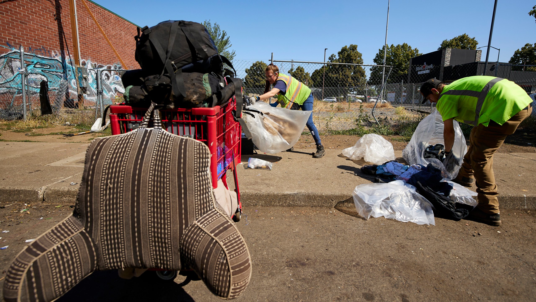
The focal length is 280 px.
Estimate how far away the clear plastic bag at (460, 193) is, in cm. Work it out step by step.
Edges: (447, 181), (476, 205)
Physical span ~ 43.7 cm
Apparent span = sqrt((476 - 447)**2 + (205 - 181)**2) = 38 px
Depth = focal length * physical span / apparent span = 280 * 43.7 / 38 = 322.0 cm
